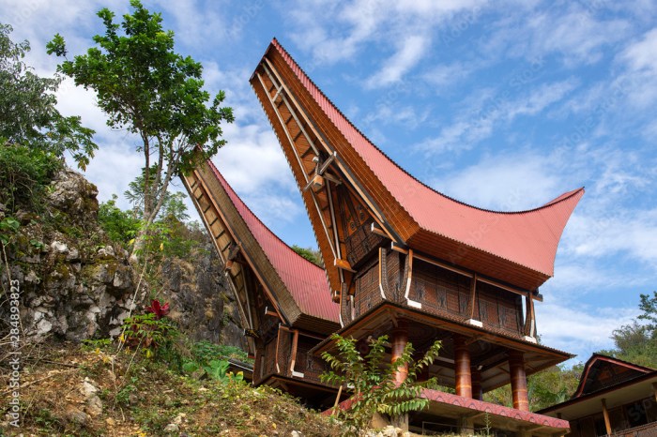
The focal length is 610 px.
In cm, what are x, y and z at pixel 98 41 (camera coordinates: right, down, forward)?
(-531, -408, 1399)

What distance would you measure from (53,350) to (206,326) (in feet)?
79.8

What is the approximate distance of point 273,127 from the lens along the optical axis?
61.7ft

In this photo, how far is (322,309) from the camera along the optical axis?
63.8 ft

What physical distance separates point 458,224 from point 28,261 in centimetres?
1022

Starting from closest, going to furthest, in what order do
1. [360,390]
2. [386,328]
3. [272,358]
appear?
1. [360,390]
2. [386,328]
3. [272,358]

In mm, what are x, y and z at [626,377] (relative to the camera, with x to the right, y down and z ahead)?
(7777, 4152, 15844)

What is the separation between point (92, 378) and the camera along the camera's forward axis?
821 cm

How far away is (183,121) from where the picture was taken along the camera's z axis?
14.3 meters

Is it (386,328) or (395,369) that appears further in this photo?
(386,328)

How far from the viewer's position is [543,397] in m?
25.2

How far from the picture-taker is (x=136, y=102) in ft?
46.9

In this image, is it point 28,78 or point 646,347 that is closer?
point 28,78

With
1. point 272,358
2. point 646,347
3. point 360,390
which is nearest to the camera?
point 360,390

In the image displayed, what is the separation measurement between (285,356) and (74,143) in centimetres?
873

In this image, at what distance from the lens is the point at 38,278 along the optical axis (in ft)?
29.2

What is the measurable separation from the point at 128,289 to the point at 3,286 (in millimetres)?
2222

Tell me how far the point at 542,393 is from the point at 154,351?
20085mm

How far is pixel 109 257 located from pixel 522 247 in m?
10.6

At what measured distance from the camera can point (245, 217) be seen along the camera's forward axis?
22.0 metres

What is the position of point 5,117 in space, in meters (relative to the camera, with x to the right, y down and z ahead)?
(-8.06, -2.51, 15.13)

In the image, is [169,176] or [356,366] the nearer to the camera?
[356,366]

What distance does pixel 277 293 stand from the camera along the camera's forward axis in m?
19.7
